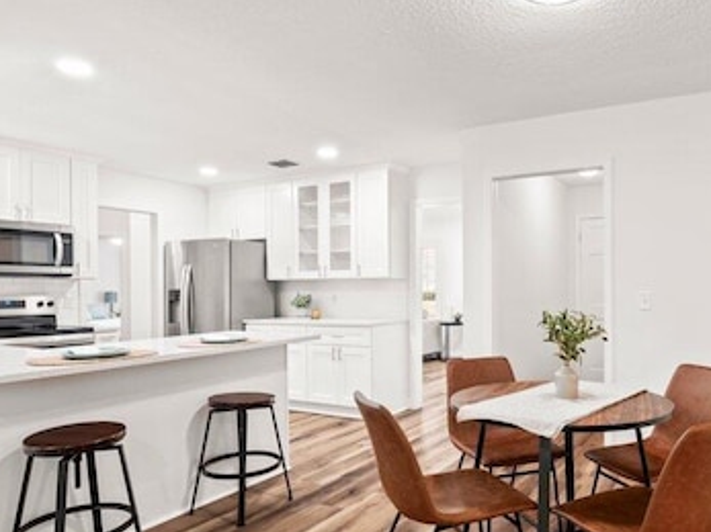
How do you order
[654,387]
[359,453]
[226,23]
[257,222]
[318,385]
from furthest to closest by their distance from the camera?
[257,222]
[318,385]
[359,453]
[654,387]
[226,23]

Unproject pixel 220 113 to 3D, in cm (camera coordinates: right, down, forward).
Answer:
(-92, -109, 437)

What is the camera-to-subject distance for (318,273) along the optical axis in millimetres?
6291

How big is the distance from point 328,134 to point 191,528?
3064mm

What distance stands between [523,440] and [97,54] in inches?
120

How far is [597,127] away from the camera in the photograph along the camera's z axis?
12.6 ft

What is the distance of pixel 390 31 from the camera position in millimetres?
2852

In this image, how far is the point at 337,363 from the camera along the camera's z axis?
18.3 ft

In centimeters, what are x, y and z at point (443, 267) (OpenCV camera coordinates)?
(167, 3, 1032)

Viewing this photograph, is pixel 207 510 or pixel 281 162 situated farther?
pixel 281 162

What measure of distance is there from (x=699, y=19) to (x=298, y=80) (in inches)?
88.5

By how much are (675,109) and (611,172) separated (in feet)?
1.87

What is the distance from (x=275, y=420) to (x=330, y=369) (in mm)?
1980

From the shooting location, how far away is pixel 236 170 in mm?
6407

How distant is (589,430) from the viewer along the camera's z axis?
191 cm

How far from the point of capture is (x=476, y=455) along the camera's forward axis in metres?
2.51

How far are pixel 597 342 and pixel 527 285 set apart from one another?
200cm

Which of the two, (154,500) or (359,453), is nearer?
(154,500)

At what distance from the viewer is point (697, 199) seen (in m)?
3.39

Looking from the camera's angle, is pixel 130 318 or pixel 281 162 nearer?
pixel 281 162

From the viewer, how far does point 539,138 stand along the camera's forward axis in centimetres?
413

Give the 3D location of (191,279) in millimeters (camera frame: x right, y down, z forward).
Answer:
(-1674, 156, 6461)

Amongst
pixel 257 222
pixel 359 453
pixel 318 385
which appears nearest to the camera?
pixel 359 453
